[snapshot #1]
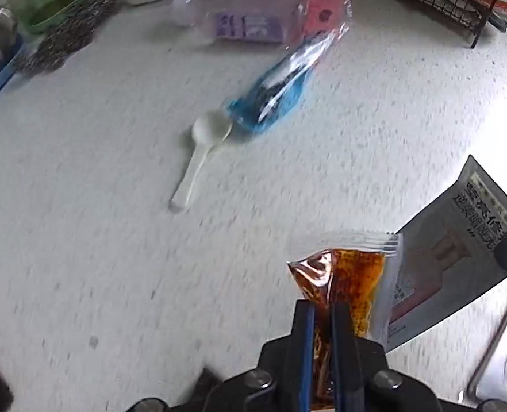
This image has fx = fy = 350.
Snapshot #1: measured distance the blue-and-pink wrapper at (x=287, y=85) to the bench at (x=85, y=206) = 190 mm
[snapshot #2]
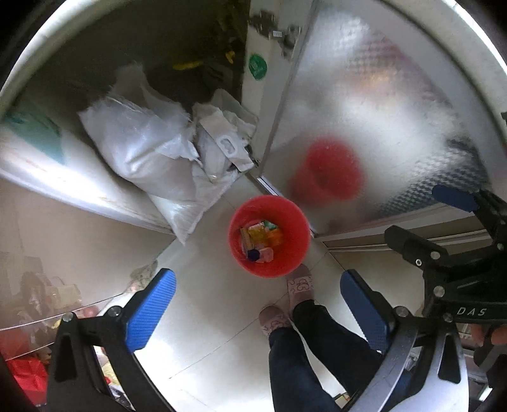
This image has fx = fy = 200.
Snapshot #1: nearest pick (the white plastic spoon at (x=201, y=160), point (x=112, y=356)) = point (x=112, y=356)
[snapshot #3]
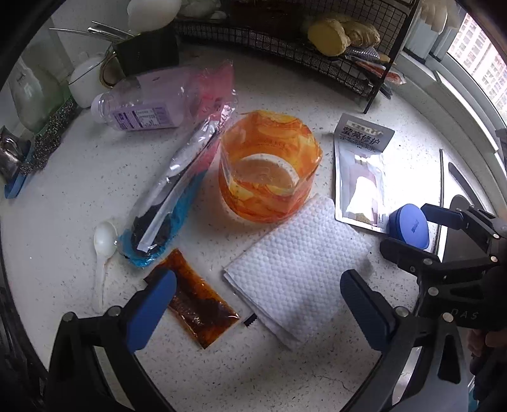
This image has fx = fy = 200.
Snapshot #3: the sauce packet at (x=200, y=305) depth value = 123 mm
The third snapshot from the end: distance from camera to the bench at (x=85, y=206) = 264 mm
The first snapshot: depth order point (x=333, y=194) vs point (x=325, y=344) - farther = point (x=333, y=194)
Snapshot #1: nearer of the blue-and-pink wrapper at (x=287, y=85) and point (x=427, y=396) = point (x=427, y=396)
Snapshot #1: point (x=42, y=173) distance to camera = 282 mm
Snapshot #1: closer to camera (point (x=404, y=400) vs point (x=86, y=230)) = point (x=404, y=400)
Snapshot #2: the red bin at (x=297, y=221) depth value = 562 mm
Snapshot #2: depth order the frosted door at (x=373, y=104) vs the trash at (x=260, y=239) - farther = the trash
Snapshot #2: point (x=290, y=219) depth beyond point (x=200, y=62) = 288 mm
